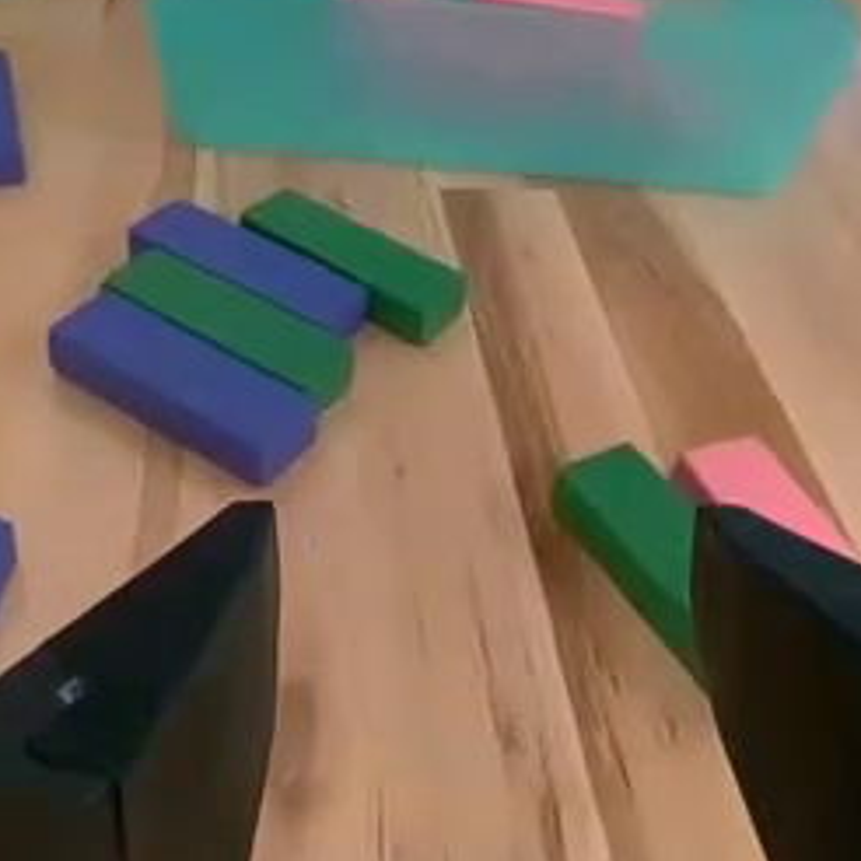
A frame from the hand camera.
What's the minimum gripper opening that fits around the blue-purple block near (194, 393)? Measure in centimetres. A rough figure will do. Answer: Around 3 centimetres
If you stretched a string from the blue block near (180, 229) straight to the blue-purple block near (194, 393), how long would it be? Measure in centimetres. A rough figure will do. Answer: Around 7 centimetres
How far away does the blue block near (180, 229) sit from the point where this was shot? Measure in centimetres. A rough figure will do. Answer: Around 35 centimetres
